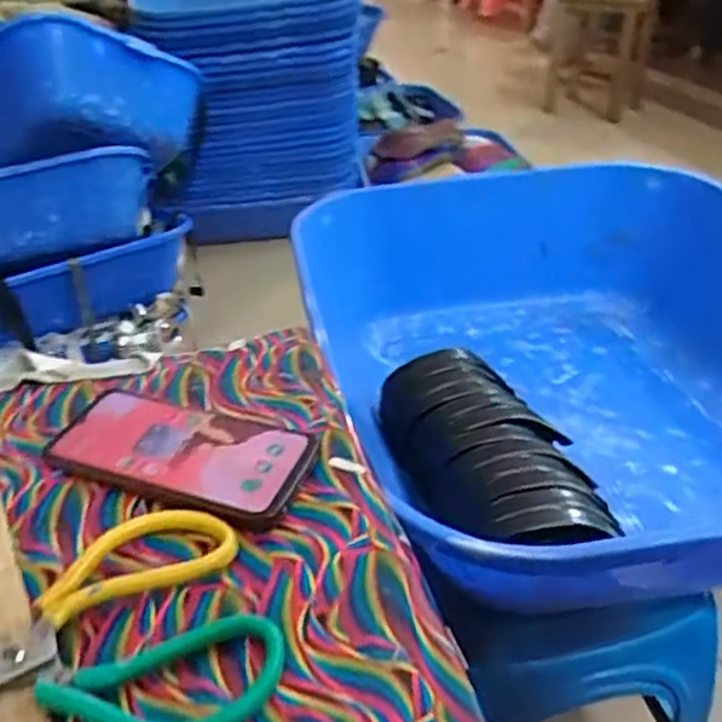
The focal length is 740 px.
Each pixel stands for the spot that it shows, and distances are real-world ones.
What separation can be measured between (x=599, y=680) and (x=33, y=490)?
0.494 m

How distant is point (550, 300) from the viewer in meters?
1.018

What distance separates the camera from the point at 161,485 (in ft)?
1.412

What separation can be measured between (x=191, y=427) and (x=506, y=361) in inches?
21.08

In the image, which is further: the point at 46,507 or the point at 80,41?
the point at 80,41

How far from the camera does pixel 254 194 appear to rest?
218.7 cm

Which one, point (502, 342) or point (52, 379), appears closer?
point (52, 379)

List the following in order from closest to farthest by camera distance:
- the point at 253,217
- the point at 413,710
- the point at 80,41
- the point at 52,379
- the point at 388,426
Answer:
the point at 413,710, the point at 52,379, the point at 388,426, the point at 80,41, the point at 253,217

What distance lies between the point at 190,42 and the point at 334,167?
0.667m

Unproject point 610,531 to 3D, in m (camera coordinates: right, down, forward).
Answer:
(0.190, 0.130, 0.606)

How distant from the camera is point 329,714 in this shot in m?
0.330

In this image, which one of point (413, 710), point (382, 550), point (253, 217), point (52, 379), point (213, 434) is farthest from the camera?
point (253, 217)

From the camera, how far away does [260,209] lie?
224.0cm

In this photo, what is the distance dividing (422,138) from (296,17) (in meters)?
0.771

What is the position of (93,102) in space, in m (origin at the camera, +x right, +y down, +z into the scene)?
(-0.562, -0.545, 1.477)

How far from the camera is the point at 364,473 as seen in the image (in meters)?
0.446

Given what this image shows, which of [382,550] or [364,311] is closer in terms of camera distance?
[382,550]

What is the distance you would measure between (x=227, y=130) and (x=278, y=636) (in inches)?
72.84

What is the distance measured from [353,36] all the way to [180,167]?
719 millimetres

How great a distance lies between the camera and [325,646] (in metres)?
0.356

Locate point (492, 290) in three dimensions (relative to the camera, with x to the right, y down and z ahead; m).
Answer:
(0.174, -0.096, 1.011)

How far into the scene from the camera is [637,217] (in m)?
1.037

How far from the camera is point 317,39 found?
81.70 inches
